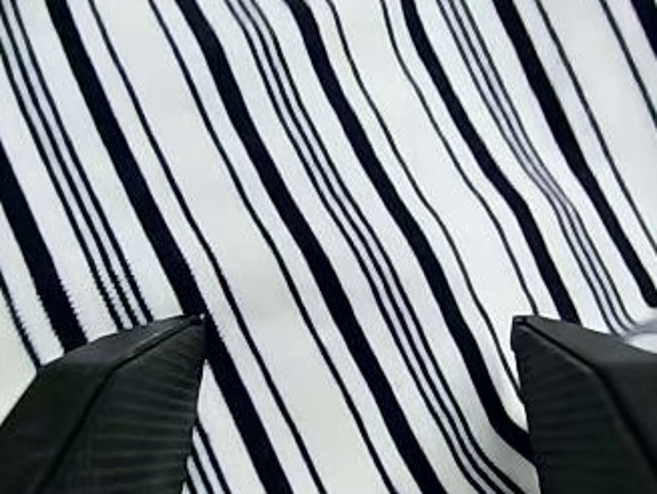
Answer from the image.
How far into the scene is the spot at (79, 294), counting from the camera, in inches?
4.6in
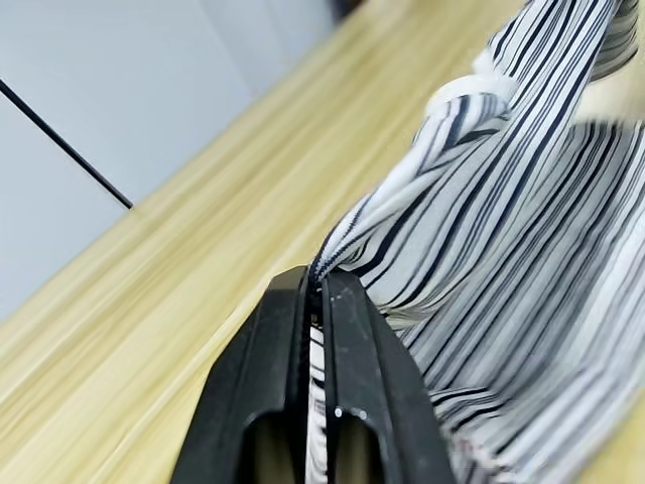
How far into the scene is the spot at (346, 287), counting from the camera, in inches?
3.1in
